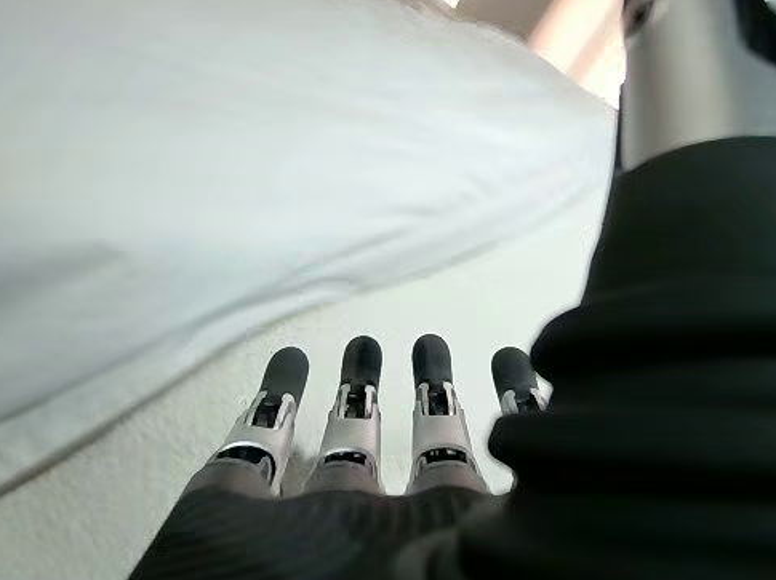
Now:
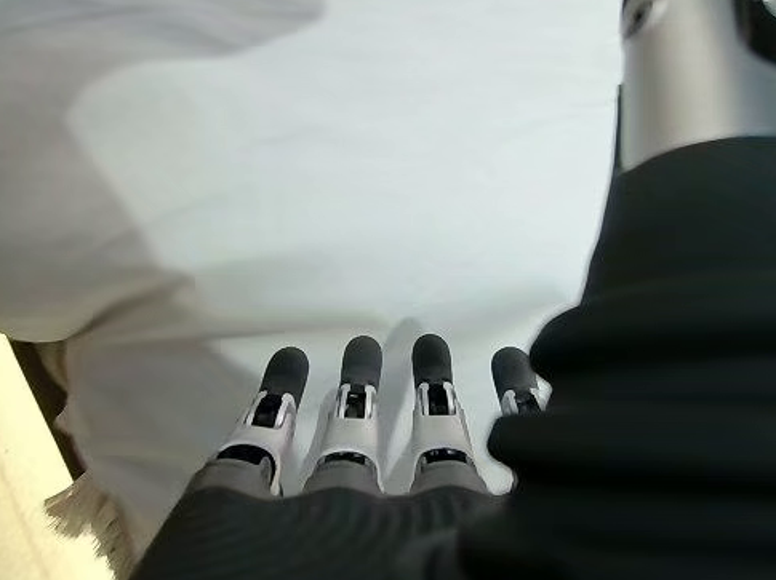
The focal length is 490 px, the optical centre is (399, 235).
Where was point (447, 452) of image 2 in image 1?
on the gripper
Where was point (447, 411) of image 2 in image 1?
on the gripper
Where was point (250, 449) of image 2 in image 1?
on the gripper
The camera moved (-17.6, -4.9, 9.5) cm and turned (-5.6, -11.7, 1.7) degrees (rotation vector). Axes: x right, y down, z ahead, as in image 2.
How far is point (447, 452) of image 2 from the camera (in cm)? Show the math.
Match in image 1: it moves with the camera, so can't triangulate
Estimated depth ≈ 10.0 cm
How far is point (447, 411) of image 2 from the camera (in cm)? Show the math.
Match in image 1: it moves with the camera, so can't triangulate
Estimated depth ≈ 11.2 cm
